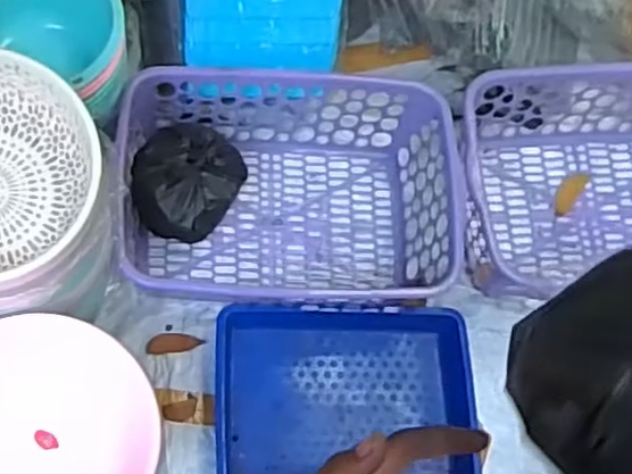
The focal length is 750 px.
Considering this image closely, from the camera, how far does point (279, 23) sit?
105.2cm

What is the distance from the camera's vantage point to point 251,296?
1.041m

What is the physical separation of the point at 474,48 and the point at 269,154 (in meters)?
0.317

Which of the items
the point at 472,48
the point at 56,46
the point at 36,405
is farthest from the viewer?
the point at 472,48

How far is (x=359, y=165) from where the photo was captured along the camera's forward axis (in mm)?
1180

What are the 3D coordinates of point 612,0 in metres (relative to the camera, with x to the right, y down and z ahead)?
(0.405, -0.323, 1.198)

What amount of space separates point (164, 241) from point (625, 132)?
0.728 metres

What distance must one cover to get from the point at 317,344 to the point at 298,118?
1.132 ft

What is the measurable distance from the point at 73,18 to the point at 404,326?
2.031ft

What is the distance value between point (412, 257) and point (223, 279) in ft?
0.889

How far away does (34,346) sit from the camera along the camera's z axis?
0.804 metres

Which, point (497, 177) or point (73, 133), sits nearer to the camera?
point (73, 133)

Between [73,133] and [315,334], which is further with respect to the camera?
[315,334]

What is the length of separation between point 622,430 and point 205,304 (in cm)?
81.3

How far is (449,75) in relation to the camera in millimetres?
1187

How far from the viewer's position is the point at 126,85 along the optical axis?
97.1 centimetres

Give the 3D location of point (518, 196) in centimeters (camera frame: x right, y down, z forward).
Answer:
(29.5, -5.4, 120.2)

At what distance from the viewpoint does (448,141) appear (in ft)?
3.465

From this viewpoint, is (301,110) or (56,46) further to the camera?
(301,110)

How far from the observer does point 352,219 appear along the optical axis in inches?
45.06

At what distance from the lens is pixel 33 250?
0.780 metres

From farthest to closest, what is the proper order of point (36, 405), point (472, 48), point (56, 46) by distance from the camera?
point (472, 48)
point (56, 46)
point (36, 405)

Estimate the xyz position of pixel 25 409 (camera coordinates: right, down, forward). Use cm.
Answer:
(-32.9, 19.5, 79.2)
